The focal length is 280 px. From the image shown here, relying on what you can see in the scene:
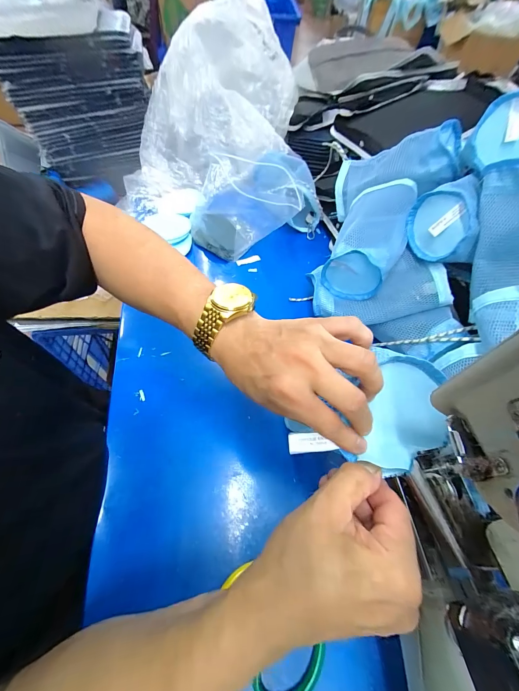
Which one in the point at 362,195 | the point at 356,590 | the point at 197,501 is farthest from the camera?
the point at 362,195

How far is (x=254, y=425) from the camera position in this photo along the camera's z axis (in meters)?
0.402

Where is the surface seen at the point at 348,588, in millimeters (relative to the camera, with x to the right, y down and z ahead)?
(48, 132, 152)

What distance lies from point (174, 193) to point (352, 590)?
2.690ft

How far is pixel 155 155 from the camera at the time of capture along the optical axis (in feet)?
2.442

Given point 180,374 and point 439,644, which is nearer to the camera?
point 439,644

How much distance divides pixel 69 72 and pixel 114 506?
3.029 ft

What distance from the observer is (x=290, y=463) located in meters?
0.370

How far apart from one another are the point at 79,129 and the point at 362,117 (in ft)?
2.394

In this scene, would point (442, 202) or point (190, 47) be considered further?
point (190, 47)

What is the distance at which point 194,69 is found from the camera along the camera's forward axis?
0.674 m

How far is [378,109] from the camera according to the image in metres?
0.650

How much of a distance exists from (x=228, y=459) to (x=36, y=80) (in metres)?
0.931

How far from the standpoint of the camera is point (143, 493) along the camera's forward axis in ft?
1.161

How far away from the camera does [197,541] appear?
321 millimetres

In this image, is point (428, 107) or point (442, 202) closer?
point (442, 202)

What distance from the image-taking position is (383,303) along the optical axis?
45.9cm

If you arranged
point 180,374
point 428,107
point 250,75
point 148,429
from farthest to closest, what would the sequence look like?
point 250,75 > point 428,107 > point 180,374 > point 148,429

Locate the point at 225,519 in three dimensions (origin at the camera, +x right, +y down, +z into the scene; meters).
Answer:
(-0.040, 0.210, 0.336)

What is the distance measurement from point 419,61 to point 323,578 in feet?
3.507

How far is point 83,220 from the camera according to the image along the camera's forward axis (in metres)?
0.271

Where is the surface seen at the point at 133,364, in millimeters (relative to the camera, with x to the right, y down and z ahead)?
(-204, 32, 451)

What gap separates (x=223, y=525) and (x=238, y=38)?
40.31 inches
